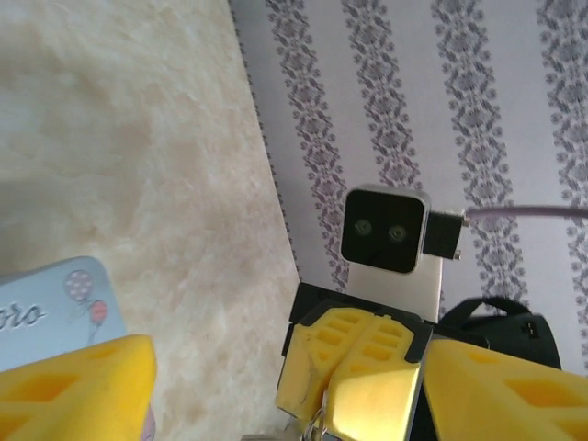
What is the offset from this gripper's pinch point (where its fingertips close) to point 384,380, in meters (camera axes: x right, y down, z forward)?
(0.031, 0.018, 0.026)

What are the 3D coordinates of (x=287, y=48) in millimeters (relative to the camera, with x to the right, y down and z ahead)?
(-1, -324, 664)

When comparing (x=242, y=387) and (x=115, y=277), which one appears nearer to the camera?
(x=115, y=277)

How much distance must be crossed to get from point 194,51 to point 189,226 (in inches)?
9.66

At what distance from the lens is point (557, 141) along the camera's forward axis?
0.55 meters

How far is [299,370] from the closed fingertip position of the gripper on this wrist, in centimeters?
4.2

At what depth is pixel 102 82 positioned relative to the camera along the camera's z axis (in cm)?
33.4

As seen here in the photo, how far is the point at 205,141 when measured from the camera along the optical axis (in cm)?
47.0

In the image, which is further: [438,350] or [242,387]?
[242,387]

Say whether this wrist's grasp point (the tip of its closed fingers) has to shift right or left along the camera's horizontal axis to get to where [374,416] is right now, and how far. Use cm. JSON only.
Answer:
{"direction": "right", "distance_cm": 2.8}

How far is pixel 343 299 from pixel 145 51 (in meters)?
0.36

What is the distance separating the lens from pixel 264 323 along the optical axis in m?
0.53

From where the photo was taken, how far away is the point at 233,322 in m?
0.46

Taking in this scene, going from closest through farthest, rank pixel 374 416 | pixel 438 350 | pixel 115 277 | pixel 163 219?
pixel 438 350
pixel 374 416
pixel 115 277
pixel 163 219

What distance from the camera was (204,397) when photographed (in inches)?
15.18

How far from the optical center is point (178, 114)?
42.9 cm

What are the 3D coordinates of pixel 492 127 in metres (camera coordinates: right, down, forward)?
(0.329, -0.155, 0.575)

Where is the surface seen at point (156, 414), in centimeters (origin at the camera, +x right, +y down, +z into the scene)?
(-11.9, 17.3, 32.4)

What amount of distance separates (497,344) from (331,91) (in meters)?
0.54

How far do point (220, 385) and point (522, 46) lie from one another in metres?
0.64

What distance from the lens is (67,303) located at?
0.628 feet

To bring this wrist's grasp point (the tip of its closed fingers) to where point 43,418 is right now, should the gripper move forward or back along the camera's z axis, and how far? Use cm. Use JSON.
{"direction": "back", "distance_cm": 3.8}

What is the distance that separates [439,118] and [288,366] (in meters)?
0.57

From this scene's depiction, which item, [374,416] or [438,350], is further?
[374,416]

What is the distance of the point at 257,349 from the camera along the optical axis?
1.640 ft

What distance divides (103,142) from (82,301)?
0.583ft

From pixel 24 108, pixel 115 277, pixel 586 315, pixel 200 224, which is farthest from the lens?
pixel 586 315
